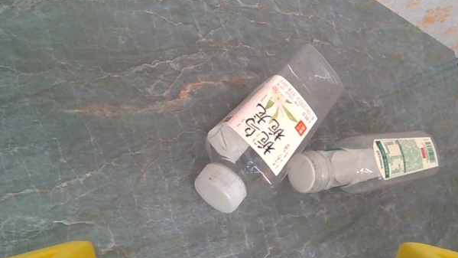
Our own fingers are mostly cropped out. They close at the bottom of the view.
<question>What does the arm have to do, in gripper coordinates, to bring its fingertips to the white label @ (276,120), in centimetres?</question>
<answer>2.7 centimetres to the right, 2.2 centimetres down, 17.4 centimetres forward</answer>
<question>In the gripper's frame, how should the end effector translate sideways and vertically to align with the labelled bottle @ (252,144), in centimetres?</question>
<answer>0.6 centimetres to the right, 3.3 centimetres down</answer>
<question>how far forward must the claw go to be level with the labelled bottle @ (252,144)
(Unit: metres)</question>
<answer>0.148 metres</answer>
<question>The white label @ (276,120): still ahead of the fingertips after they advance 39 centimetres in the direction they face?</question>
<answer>nope</answer>
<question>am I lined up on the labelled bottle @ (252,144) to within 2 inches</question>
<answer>yep</answer>
